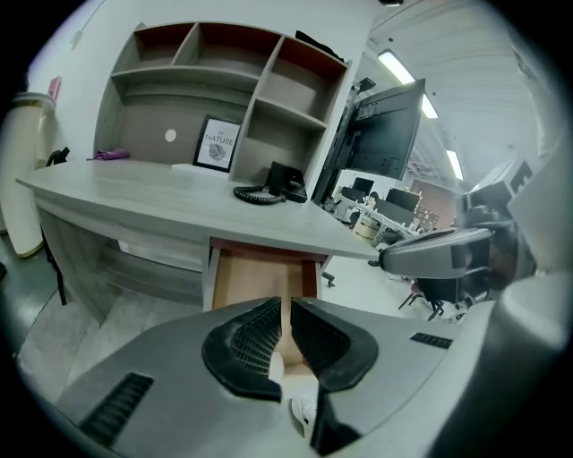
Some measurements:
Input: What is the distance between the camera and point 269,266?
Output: Around 11.0 inches
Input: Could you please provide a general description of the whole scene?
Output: The photo shows a wide-angle view of a pale desk with open shelving above it, an open drawer below, and a gripper in the foreground. A framed print and a black telephone stand on the desk. To the right, the room continues with screens and other equipment beneath bright ceiling lights.
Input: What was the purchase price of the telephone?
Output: The purchase price of the telephone cannot be determined from the photo.
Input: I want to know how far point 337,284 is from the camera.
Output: Around 50.4 inches
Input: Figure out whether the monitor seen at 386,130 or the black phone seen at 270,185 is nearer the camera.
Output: The black phone
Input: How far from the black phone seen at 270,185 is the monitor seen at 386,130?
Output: Around 33.5 inches
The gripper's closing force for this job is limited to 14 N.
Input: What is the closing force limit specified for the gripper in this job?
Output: The specified closing force limit is 14 N.
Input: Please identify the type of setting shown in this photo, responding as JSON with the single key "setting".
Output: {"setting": "office or workspace"}
